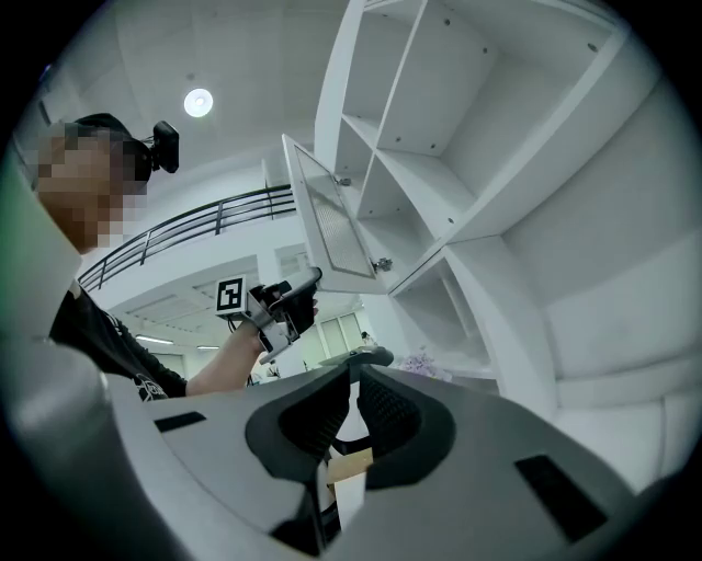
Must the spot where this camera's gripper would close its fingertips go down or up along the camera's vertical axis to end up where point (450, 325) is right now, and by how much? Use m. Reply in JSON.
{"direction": "down", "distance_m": 0.105}

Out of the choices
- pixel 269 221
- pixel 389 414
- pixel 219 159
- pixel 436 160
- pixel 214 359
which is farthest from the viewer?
pixel 219 159

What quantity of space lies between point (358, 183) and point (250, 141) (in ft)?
12.033

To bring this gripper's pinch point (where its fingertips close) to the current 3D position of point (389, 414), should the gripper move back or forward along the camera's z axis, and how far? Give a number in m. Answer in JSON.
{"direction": "back", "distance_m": 0.036}

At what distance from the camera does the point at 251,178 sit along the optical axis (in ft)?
9.205

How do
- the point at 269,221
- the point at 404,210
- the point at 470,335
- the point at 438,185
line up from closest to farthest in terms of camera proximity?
the point at 438,185, the point at 470,335, the point at 404,210, the point at 269,221

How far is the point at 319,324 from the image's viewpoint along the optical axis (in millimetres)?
4673

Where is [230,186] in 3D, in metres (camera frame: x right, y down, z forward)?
(-2.459, -1.902, 2.626)

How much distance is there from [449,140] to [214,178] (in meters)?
4.416

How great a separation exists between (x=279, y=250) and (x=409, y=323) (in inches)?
72.16

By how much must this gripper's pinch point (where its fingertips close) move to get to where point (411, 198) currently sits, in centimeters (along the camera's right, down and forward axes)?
(13.4, -23.0, 21.8)

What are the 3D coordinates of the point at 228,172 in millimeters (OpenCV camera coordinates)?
(-2762, -2417, 2777)

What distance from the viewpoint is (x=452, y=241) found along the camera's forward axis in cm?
27.7

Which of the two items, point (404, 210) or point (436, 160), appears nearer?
point (436, 160)

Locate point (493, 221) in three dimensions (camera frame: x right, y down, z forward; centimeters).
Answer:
(26.7, -11.3, 25.0)

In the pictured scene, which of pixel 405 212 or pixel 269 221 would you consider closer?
pixel 405 212

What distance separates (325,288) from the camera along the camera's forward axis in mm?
306

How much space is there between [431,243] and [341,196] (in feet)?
1.398

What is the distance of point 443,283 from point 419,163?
16.42 inches

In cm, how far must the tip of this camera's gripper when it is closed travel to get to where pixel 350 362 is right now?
81.7

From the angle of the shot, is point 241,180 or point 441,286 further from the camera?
point 241,180

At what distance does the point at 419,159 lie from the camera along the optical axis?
398mm

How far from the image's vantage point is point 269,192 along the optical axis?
2420 millimetres

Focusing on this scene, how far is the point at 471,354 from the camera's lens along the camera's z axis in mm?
378

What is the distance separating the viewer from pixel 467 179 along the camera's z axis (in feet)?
1.260

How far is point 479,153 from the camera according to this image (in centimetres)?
31.9

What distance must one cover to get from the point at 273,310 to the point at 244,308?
4.9cm
